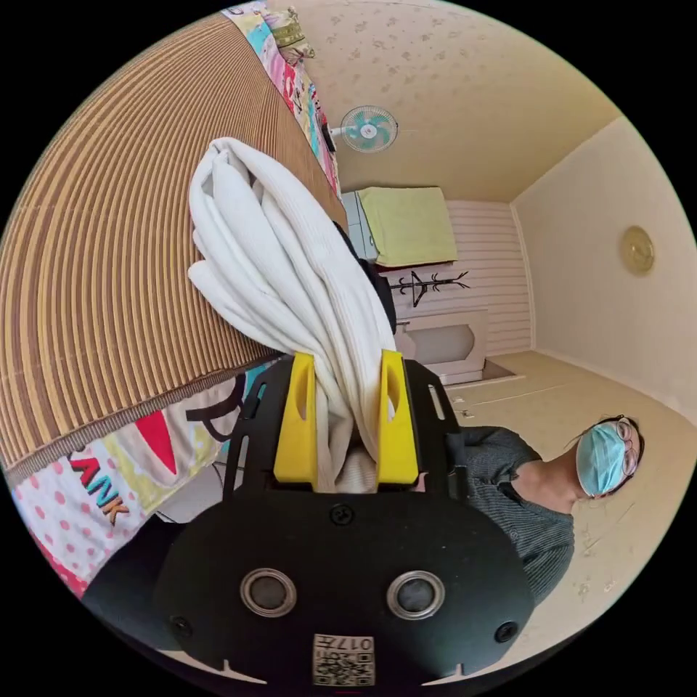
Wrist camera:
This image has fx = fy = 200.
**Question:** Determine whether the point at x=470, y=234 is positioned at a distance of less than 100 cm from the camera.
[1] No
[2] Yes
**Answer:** [1] No

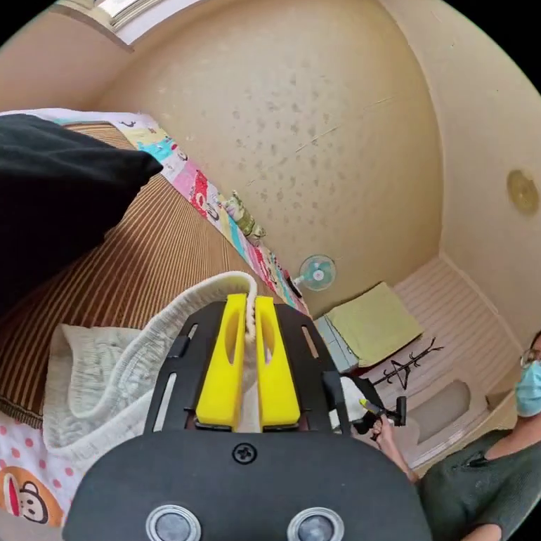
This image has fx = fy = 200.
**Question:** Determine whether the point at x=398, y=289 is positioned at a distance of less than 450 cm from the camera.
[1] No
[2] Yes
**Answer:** [2] Yes

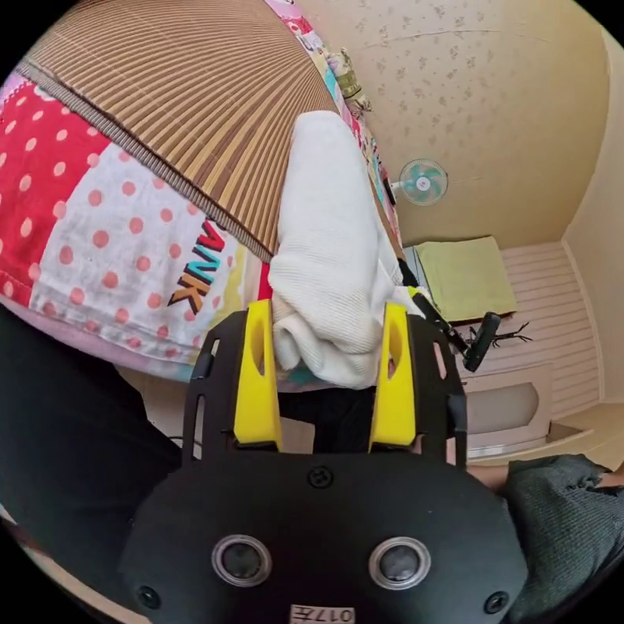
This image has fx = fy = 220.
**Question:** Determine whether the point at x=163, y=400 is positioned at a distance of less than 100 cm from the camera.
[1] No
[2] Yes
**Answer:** [2] Yes

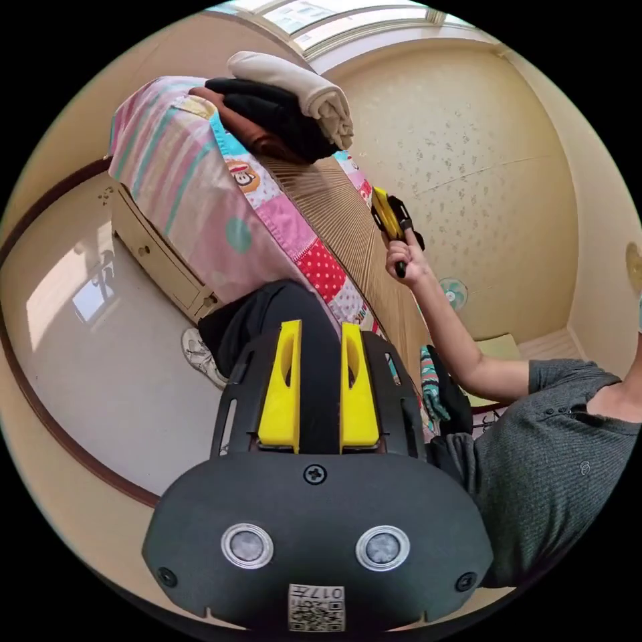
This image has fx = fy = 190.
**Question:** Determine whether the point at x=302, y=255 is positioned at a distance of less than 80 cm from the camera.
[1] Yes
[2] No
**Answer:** [1] Yes

